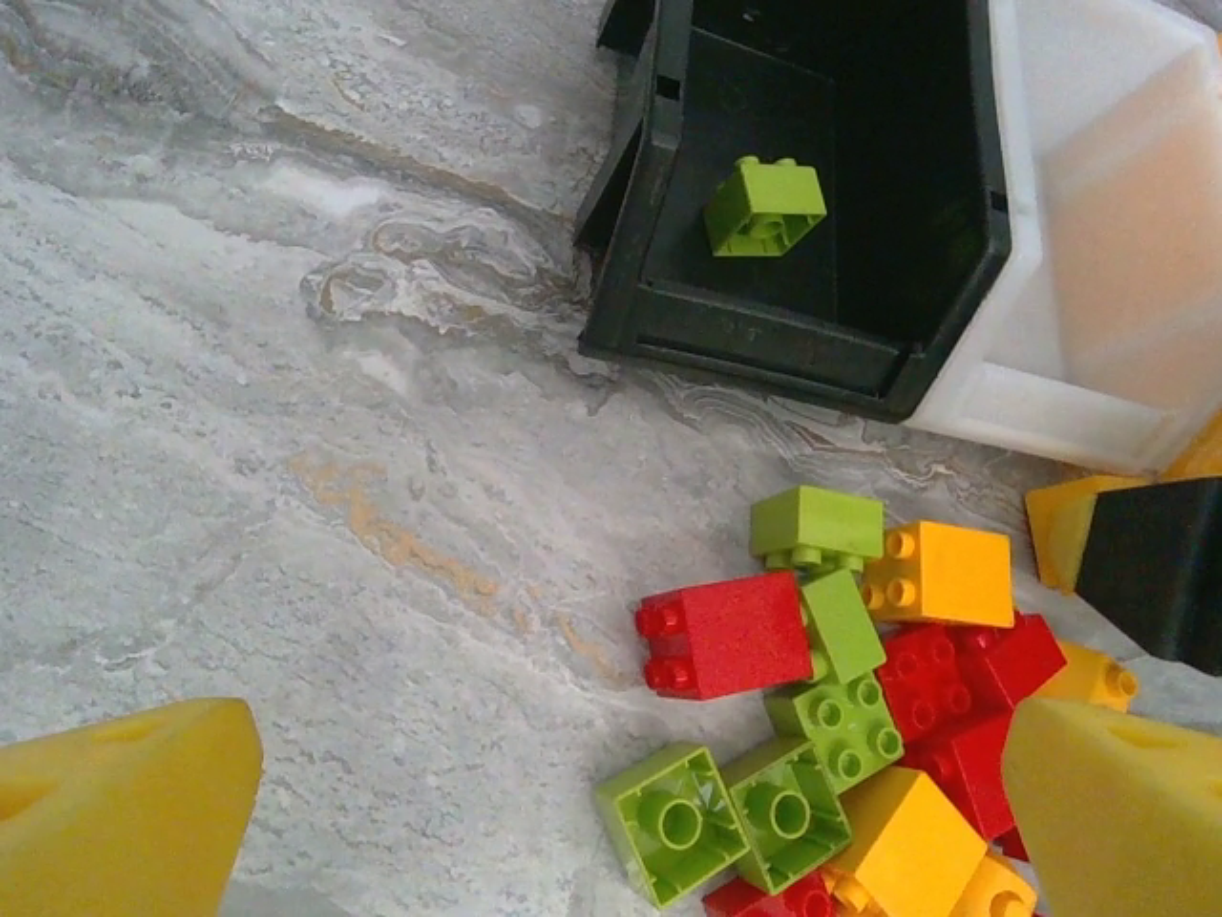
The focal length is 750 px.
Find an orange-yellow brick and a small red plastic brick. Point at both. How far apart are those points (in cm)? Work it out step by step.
Orange-yellow brick: at (940, 572), depth ≈ 24.6 cm
Small red plastic brick: at (722, 639), depth ≈ 21.5 cm
Difference in the image plane ≈ 7.8 cm
Depth difference = 24.6 − 21.5 = 3.1 cm
Distance = √(difference in the image plane² + depth difference²) = √(7.8² + 3.1²) = 8.4 cm
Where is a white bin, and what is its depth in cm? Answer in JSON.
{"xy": [1089, 358], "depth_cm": 32.1}
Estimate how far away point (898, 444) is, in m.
0.29
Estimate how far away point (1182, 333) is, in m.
0.28
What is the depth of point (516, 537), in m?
0.23
